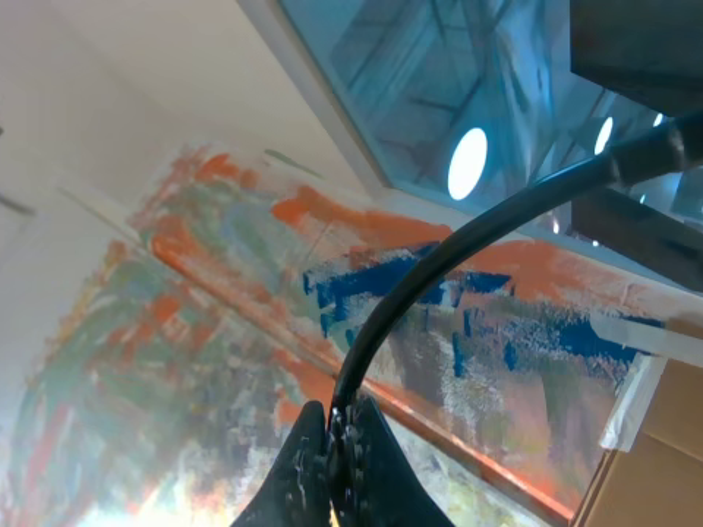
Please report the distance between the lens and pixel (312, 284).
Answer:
1.33 m
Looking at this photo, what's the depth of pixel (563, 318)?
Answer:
1.00 m
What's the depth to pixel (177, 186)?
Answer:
1.82 m
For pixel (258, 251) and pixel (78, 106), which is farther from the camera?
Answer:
pixel (78, 106)
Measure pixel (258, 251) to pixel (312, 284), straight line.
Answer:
0.26 m
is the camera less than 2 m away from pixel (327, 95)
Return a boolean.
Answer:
true
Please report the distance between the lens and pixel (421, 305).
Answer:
1.15 m
